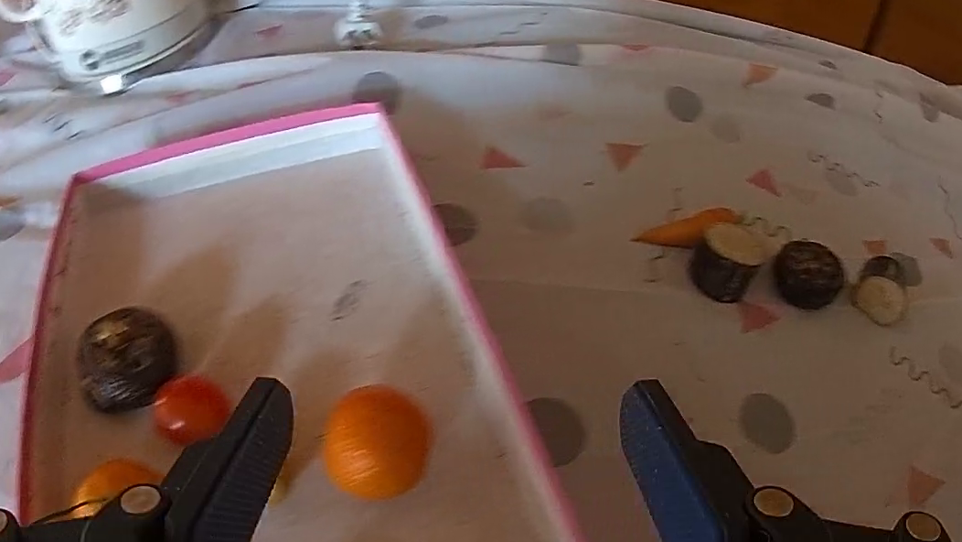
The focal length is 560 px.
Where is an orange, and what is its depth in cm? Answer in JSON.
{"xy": [377, 441], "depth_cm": 16.9}
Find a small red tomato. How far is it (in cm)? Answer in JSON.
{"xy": [191, 406], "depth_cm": 18.6}
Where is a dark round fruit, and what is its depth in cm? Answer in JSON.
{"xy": [127, 359], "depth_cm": 19.5}
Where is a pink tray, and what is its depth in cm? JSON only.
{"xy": [337, 238], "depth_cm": 27.6}
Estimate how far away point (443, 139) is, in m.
0.342
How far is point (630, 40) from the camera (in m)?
0.436
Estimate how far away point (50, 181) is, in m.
0.306
